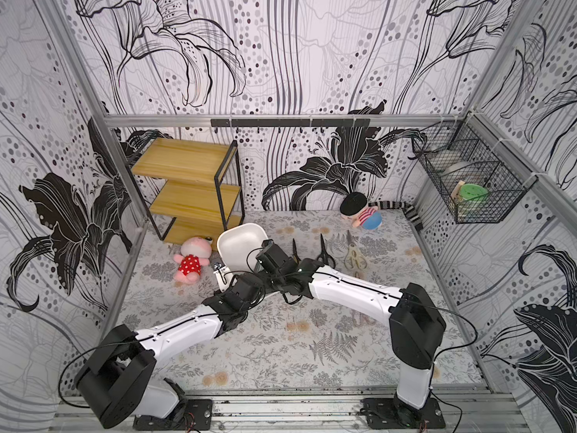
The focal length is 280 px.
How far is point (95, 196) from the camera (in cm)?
93.0
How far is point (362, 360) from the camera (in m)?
0.844
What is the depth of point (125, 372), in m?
0.426
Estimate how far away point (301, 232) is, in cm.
117.0
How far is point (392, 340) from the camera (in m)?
0.500
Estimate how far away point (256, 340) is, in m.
0.886
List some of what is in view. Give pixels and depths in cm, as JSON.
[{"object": "beige handled scissors", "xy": [352, 259], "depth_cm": 106.7}, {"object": "wooden three tier shelf", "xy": [186, 190], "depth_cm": 106.8}]
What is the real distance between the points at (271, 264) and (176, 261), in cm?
47.0
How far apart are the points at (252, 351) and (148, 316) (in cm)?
37.0
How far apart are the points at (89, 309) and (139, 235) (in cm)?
40.4
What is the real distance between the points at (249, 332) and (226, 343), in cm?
7.6
